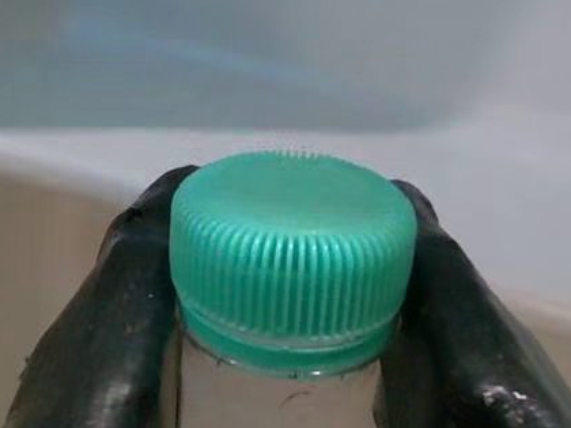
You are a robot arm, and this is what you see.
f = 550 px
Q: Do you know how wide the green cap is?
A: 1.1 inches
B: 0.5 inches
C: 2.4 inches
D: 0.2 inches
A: A
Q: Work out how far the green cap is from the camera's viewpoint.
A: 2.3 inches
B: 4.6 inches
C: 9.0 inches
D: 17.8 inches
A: A
